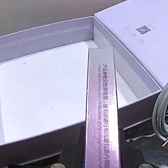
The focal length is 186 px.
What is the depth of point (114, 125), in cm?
8.1
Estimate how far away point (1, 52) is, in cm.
31.3
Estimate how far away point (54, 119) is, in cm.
24.6
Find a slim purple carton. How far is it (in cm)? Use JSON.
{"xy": [102, 109], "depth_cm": 8.5}
